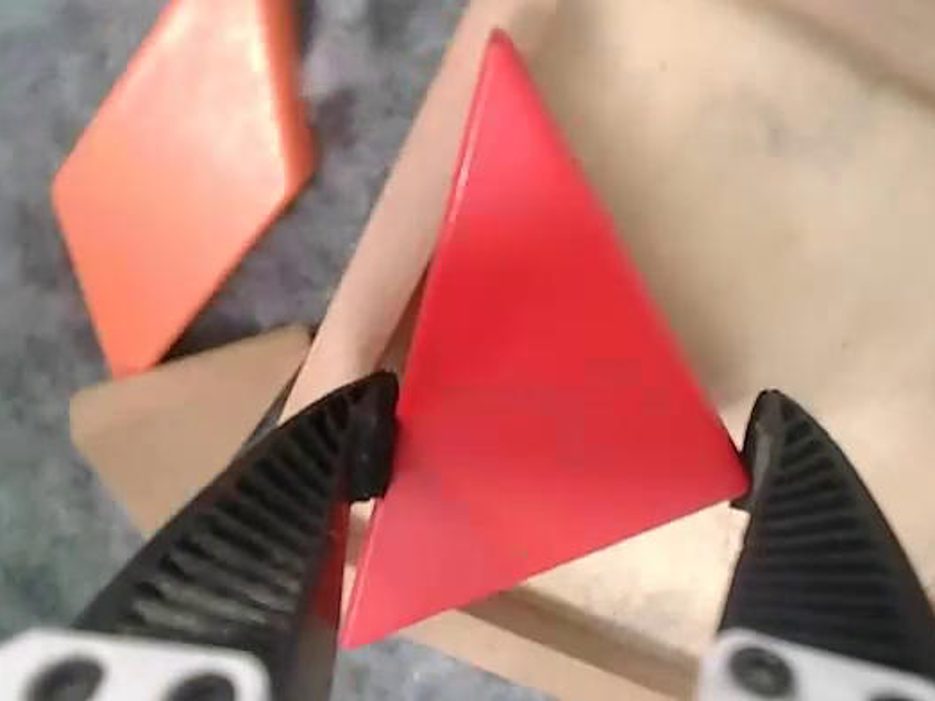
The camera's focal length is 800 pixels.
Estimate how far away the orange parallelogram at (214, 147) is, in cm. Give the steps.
Physical size: about 2.7 cm
Edge pixels: (117, 84), (292, 199)
Apparent size = sqrt((292 - 117)^2 + (199 - 84)^2) = 209 px
Distance = focal length * physical size / apparent size = 800 * 2.7 / 209 = 10.3 cm
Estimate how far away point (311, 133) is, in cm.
11.5
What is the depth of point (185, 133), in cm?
10.9
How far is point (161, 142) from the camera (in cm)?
11.0
